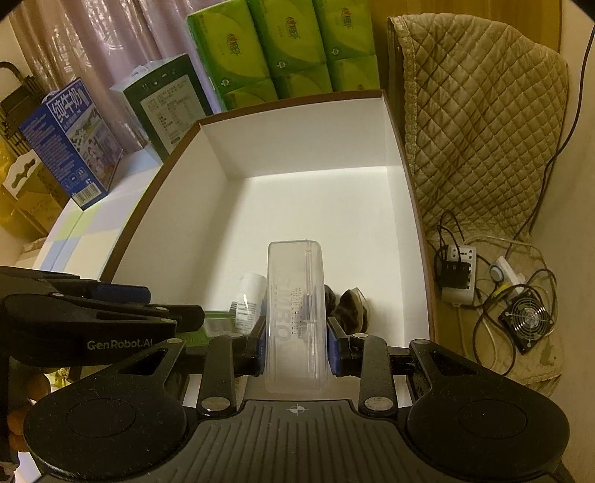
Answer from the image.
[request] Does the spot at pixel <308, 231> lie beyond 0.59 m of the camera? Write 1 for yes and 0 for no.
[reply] 0
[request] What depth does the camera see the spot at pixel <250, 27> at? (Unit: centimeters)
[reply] 26.8 cm
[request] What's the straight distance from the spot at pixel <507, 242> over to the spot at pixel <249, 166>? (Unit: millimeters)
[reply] 661 mm
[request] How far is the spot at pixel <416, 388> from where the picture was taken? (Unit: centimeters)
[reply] 7.3 cm
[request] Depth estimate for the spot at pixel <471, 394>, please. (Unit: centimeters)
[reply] 5.4 cm
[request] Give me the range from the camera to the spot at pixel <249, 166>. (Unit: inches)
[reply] 15.3 in
